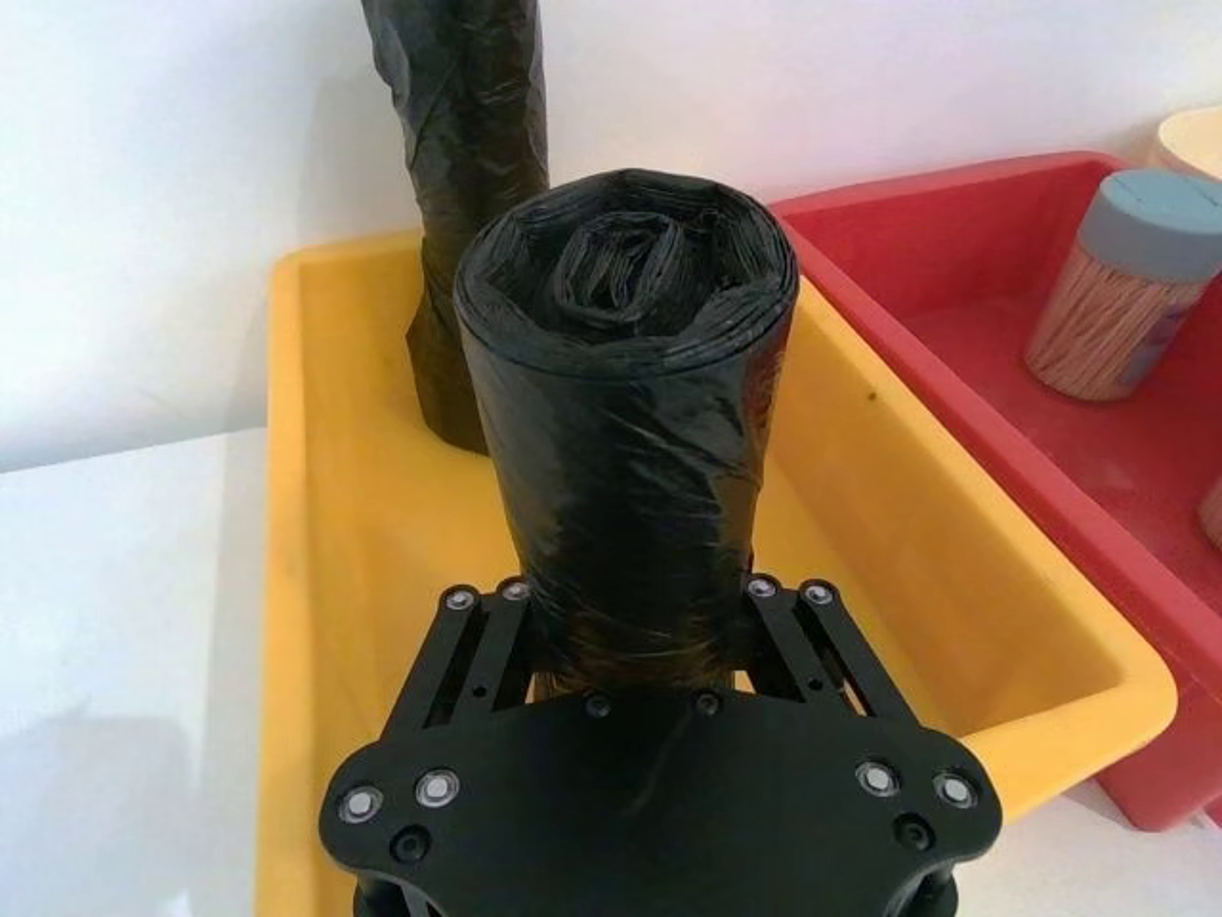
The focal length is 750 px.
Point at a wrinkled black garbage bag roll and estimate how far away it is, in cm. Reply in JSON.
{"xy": [631, 425], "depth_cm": 9.3}
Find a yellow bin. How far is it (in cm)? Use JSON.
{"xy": [1012, 658], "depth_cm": 18.7}
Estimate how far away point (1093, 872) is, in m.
0.197
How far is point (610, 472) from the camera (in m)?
0.099
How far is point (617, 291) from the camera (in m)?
0.110
